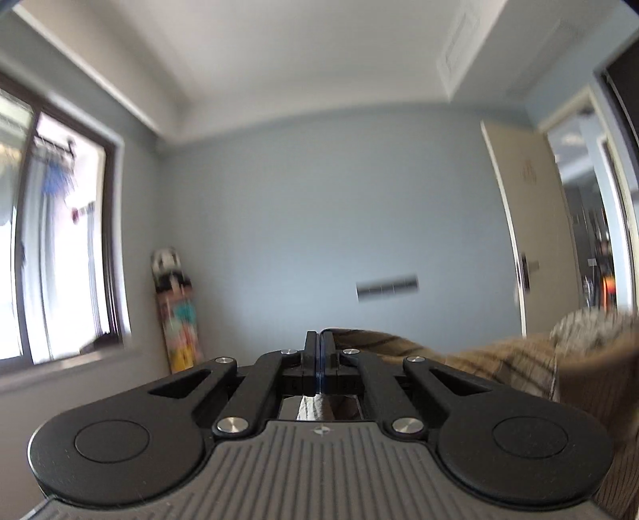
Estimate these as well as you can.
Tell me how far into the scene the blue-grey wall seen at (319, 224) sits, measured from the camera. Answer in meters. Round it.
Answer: 2.1 metres.
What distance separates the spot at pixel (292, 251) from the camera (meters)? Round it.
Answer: 2.1 metres.
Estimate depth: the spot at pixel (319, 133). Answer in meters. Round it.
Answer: 2.1 metres.
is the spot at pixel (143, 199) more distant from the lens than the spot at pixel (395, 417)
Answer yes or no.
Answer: Yes.
